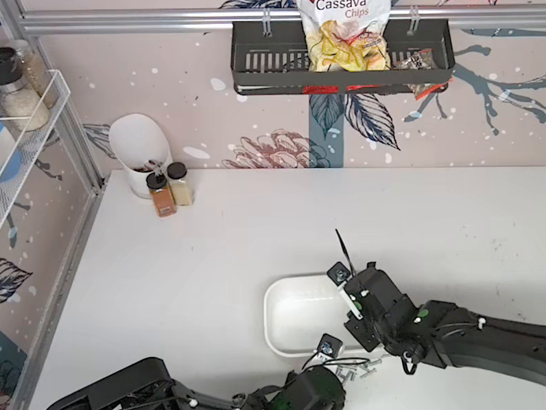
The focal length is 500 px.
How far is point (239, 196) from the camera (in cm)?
121.0
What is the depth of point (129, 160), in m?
1.10
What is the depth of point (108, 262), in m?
1.09
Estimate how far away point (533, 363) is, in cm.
52.2
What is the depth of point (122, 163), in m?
1.10
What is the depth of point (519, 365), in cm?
54.1
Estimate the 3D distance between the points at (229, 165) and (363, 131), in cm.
34.7
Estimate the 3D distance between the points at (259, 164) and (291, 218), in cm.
19.2
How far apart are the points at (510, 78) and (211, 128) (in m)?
0.69
